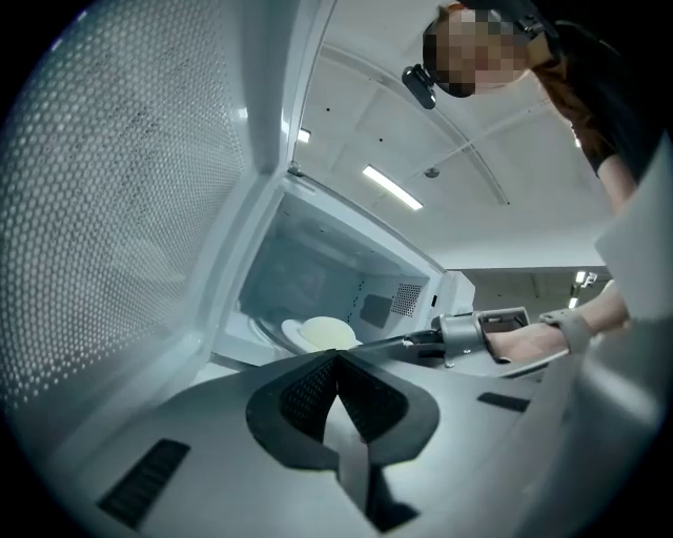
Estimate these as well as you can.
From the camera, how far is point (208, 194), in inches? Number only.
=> 2.6
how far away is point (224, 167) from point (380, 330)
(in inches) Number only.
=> 14.2
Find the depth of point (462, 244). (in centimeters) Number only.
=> 279.6
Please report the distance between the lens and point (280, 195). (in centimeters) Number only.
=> 16.9
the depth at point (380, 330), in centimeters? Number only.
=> 33.0
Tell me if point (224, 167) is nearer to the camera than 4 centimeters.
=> No.
